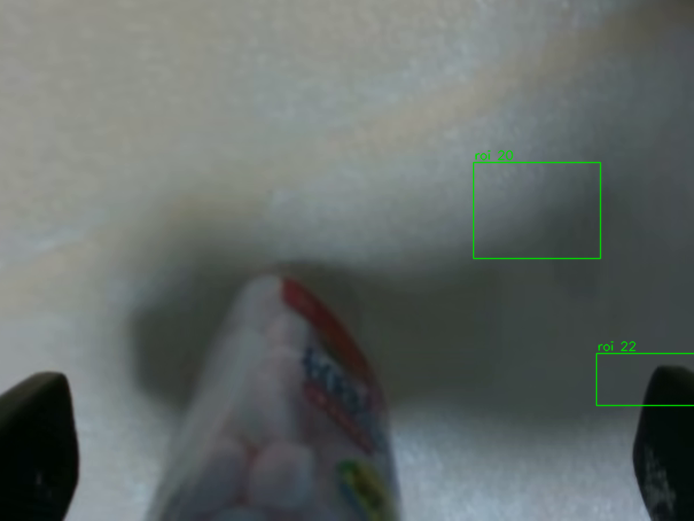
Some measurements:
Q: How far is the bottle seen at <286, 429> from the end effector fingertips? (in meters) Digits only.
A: 0.018
